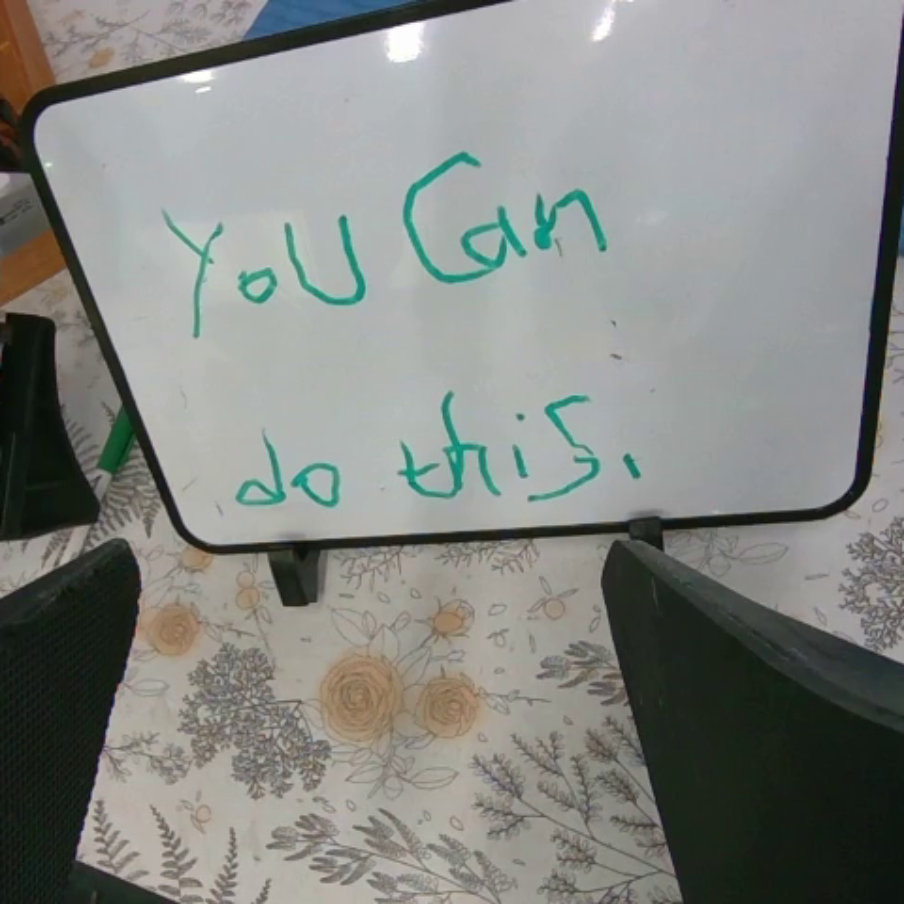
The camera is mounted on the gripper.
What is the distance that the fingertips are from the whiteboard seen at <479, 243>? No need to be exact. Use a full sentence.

The Euclidean distance from the gripper fingertips to the whiteboard seen at <479, 243> is 17 cm.

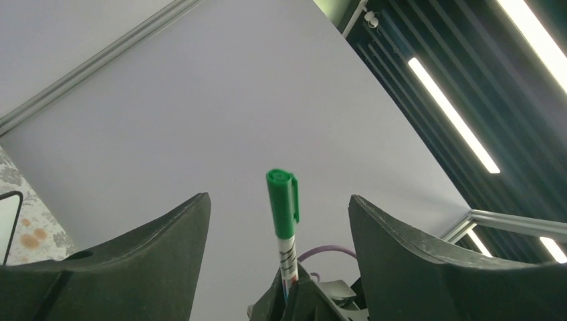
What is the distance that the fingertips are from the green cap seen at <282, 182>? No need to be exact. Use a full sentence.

The Euclidean distance from the gripper fingertips to the green cap seen at <282, 182> is 2 cm.

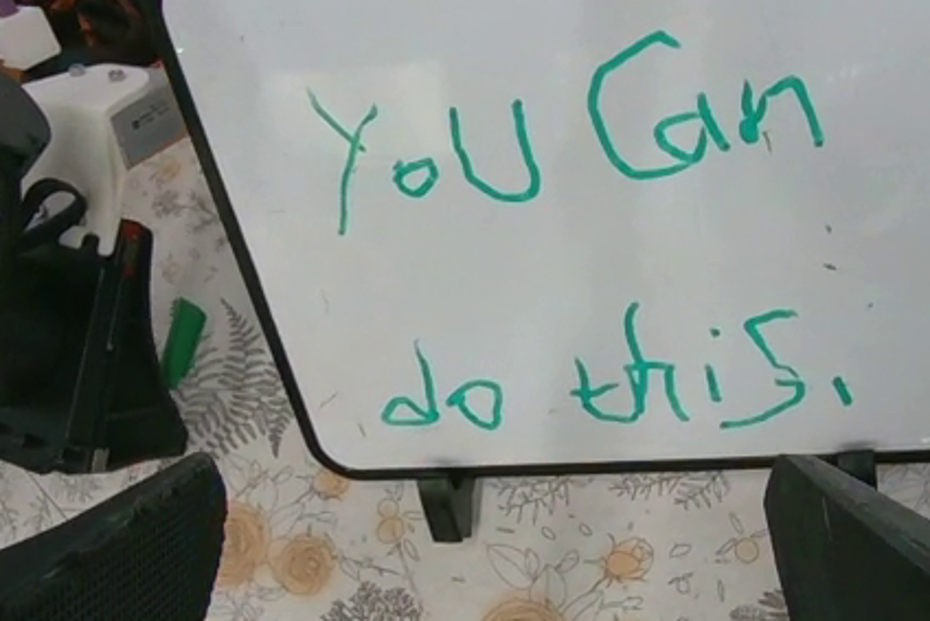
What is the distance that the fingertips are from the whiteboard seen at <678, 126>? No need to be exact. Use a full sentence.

The Euclidean distance from the gripper fingertips to the whiteboard seen at <678, 126> is 18 cm.

